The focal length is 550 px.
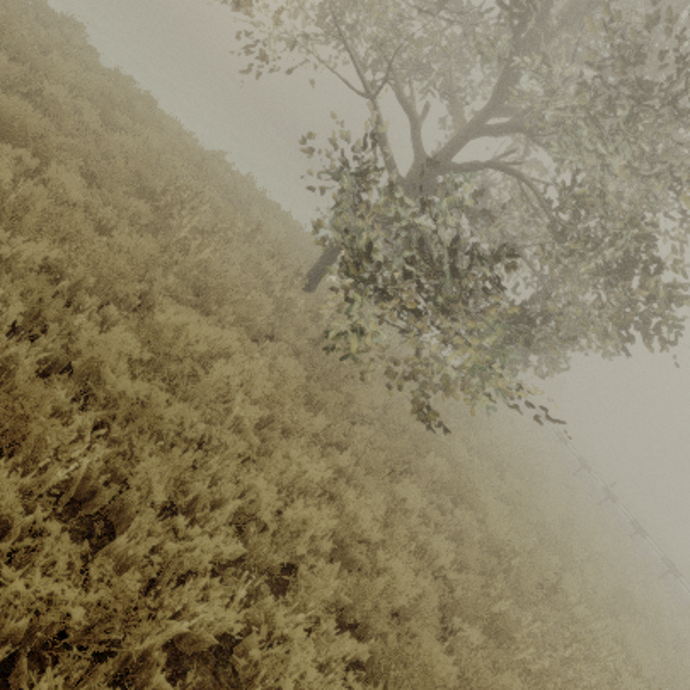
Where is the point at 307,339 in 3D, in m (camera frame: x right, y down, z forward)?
(-0.67, -0.10, 10.05)

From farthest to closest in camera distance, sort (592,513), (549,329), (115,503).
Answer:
(592,513), (549,329), (115,503)

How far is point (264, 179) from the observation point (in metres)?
27.6

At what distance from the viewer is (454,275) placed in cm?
765

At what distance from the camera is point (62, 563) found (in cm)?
300

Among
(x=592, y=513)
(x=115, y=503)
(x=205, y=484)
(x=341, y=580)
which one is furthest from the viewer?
(x=592, y=513)

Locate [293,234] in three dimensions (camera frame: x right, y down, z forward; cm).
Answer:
(-149, -330, 1630)

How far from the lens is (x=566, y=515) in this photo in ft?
49.7

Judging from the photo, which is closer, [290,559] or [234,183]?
[290,559]

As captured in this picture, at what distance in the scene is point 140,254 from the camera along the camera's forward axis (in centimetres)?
685

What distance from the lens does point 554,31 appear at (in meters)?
10.9

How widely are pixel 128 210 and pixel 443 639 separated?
7.16 metres

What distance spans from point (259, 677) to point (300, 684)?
428mm

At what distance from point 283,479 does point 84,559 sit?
2.11 m

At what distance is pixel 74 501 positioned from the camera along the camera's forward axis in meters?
4.04

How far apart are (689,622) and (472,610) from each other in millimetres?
14075

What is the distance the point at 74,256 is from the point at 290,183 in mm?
32688

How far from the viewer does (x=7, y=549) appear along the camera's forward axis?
3.07 meters

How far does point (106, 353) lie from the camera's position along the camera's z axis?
4.68 meters

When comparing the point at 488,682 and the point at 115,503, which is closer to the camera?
the point at 115,503

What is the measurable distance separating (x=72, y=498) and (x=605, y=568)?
1446 centimetres

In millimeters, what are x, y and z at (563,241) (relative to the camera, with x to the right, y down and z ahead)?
(3289, -1563, 8042)
